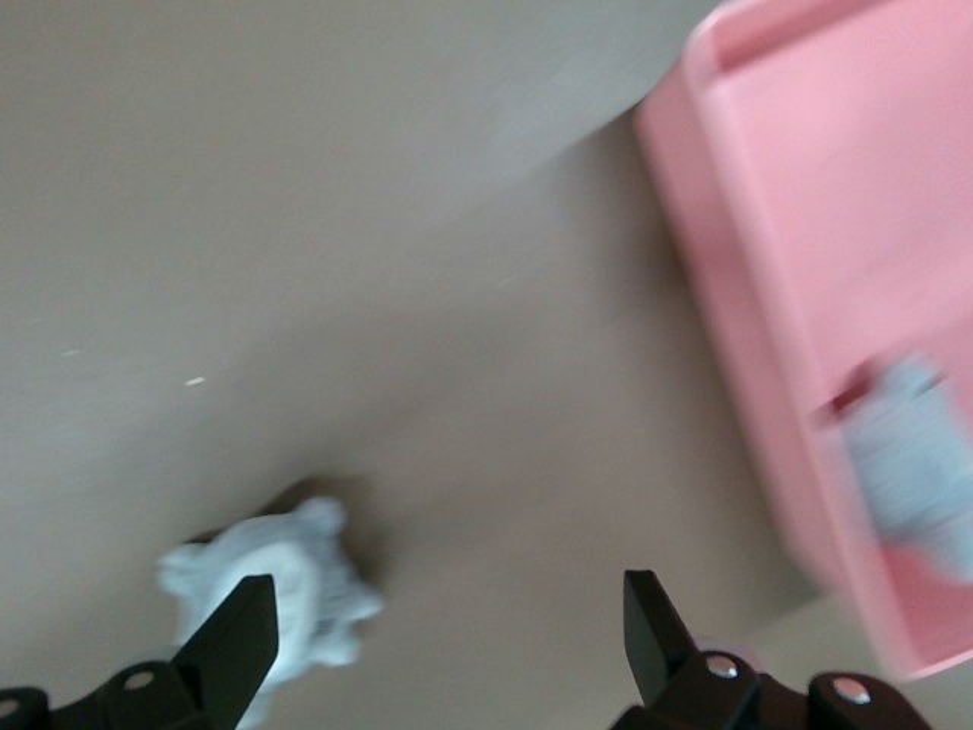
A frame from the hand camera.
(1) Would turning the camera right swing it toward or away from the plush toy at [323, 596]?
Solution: away from
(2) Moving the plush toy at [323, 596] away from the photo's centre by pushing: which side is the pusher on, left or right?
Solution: right
